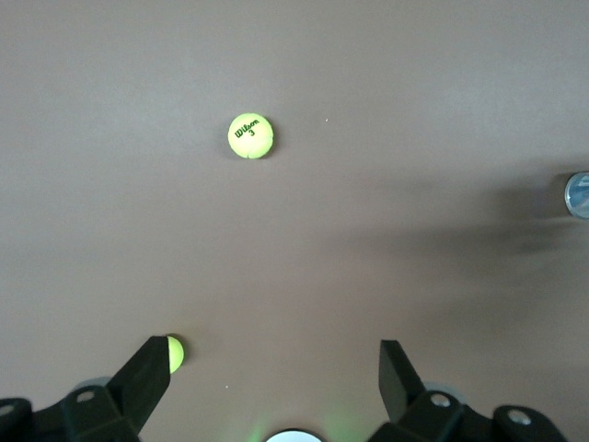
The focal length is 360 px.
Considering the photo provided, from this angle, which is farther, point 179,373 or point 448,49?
point 179,373

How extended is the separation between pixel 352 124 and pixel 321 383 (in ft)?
1.58

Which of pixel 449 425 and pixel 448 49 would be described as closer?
pixel 449 425

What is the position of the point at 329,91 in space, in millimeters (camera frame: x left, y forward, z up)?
(-52, 566, 212)

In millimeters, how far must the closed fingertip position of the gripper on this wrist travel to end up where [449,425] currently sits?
86

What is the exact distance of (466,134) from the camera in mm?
579

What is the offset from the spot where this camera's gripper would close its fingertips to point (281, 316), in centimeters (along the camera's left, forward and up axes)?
(1.9, 48.8, -10.5)

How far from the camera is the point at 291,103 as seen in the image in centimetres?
57.1

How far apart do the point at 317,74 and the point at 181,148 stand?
251mm

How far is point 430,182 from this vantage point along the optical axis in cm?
59.7

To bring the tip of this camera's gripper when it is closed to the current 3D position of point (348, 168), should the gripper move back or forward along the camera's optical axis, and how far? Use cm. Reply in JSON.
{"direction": "forward", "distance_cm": 42.9}

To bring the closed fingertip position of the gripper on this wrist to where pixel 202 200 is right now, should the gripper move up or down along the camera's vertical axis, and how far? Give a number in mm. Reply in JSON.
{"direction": "up", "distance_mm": 104}

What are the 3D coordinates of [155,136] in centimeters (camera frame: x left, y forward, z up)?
(23.4, 58.4, 14.5)

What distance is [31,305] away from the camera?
652 mm

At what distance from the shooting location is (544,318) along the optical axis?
2.131 feet

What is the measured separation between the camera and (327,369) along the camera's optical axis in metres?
0.68

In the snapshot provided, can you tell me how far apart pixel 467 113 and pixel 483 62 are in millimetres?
80

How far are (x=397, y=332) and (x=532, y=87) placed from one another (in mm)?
469

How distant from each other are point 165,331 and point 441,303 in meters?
0.51

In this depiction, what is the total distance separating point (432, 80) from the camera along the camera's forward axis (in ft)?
1.84

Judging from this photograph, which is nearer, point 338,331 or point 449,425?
point 449,425

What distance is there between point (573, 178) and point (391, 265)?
0.33 meters

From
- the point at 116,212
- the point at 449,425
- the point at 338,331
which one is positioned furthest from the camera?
the point at 338,331

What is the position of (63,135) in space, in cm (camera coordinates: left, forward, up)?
(38.6, 58.4, 14.7)

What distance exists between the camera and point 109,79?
564 millimetres

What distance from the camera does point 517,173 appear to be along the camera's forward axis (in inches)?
23.33

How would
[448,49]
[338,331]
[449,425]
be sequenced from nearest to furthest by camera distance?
[449,425] → [448,49] → [338,331]
